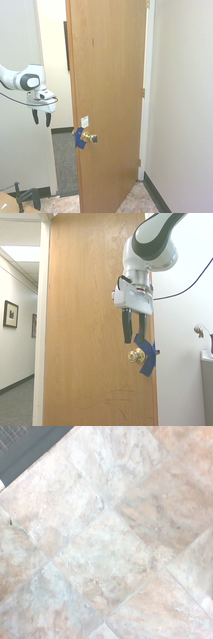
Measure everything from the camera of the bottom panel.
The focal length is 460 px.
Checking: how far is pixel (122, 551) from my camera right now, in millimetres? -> 1129 mm
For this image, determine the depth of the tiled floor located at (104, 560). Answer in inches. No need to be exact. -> 44 in
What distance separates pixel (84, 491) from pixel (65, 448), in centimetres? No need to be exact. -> 12 cm
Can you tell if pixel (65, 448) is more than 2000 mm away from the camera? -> no
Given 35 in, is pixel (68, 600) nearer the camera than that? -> no
